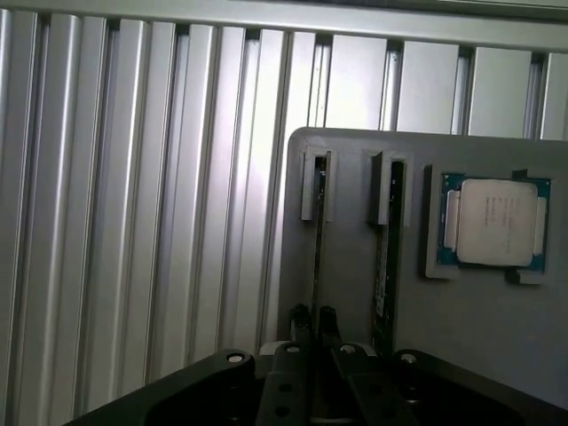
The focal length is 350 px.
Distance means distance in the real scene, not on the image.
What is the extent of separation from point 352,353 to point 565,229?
150mm

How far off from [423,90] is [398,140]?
1.41 inches

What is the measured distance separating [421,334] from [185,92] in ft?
0.605

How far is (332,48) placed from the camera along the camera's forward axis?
194mm

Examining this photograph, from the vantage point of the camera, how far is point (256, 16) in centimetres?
19.4

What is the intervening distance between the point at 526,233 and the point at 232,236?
0.492 feet

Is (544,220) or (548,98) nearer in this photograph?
(544,220)

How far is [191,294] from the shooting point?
0.649 ft

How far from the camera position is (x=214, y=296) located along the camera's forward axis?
0.648 feet

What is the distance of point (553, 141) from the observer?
0.181 meters

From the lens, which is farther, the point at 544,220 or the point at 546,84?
the point at 546,84

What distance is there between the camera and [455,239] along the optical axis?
16.9 centimetres

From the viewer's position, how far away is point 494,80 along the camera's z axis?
0.191 metres

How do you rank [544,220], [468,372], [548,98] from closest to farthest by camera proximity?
[468,372], [544,220], [548,98]

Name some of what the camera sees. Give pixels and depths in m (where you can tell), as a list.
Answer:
- grey holder (355,151): 0.182 m
- square silver processor (495,222): 0.167 m
- ram (317,240)

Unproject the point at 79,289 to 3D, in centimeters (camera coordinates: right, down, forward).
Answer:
(-11.7, 4.2, 19.9)

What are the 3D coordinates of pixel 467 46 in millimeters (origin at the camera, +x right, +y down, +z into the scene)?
(102, -95, 192)

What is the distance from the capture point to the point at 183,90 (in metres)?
0.199
